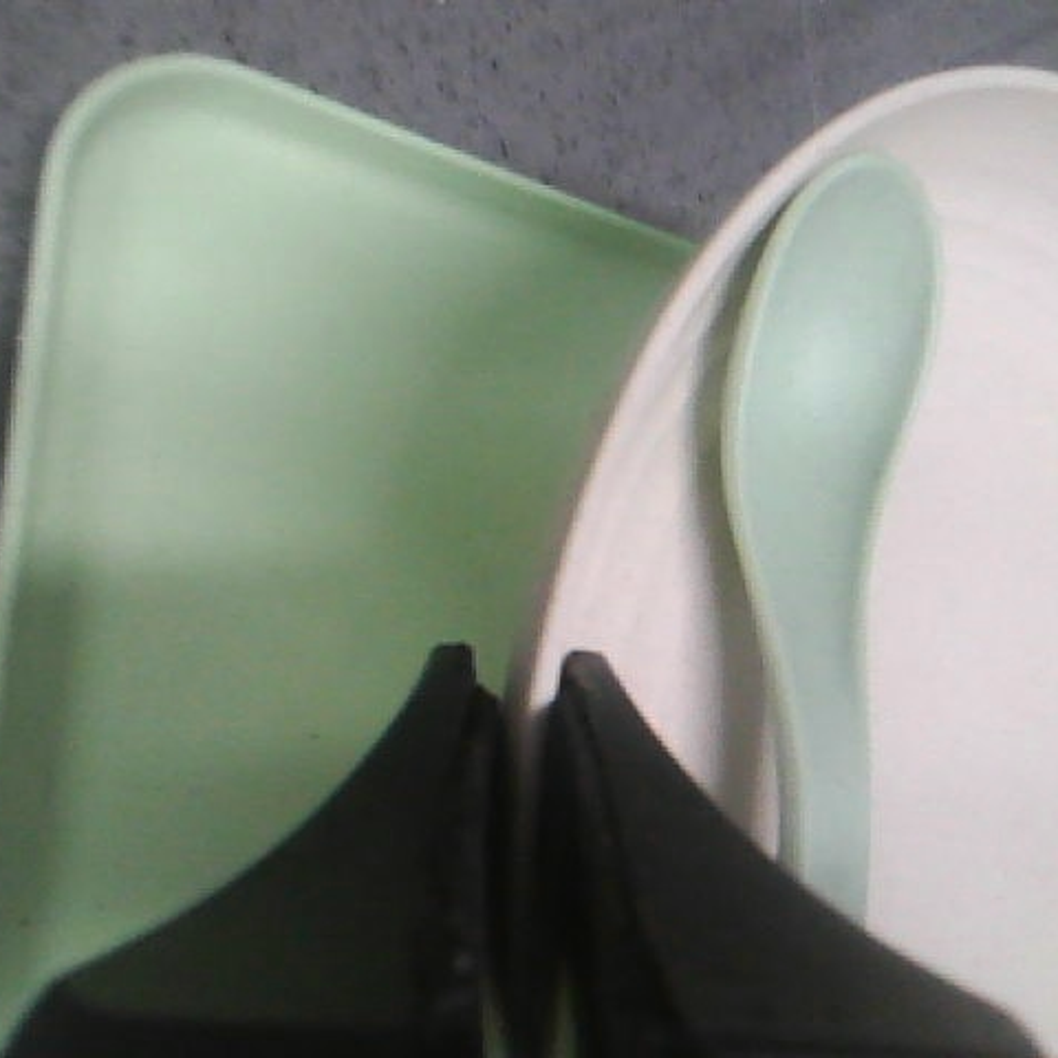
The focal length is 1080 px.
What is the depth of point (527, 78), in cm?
28.3
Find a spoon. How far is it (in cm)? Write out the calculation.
Position in the image: (836, 314)
Opposite edges: (780, 778), (852, 156)
Size in pixels = √((852 - 780)² + (778 - 156)²) = 626 px
True size ≈ 9.8 cm
Depth = focal length × true size / size in pixels = 1080 × 9.8 / 626 = 16.9 cm
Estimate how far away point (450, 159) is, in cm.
24.2
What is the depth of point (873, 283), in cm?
18.1
